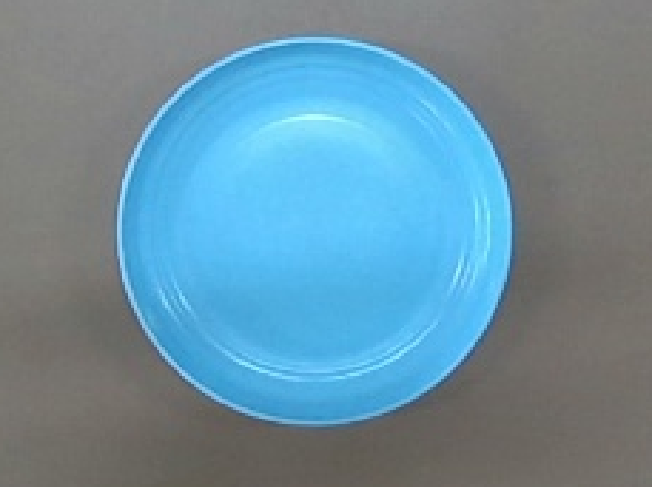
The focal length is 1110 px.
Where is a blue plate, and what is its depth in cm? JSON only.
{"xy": [314, 226], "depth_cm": 57.0}
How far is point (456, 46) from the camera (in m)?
0.562
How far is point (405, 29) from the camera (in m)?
0.560
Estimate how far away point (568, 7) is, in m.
0.560
